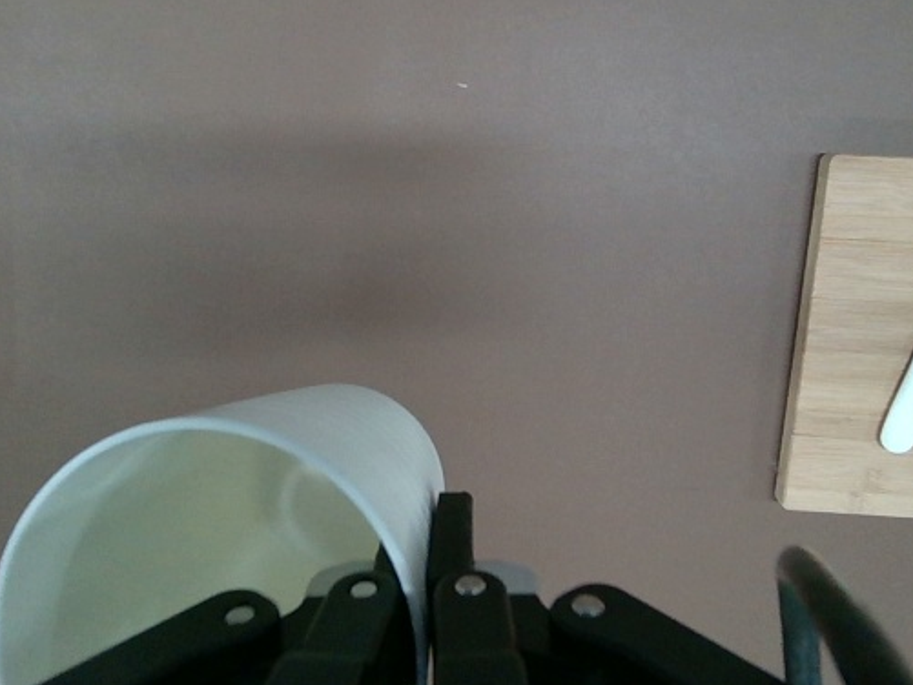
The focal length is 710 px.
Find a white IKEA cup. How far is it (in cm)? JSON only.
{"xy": [261, 492], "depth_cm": 21.6}
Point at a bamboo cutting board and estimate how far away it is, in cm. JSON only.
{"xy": [884, 210], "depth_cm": 43.3}
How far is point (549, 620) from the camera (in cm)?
11.3
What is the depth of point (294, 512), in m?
0.22
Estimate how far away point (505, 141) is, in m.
0.45
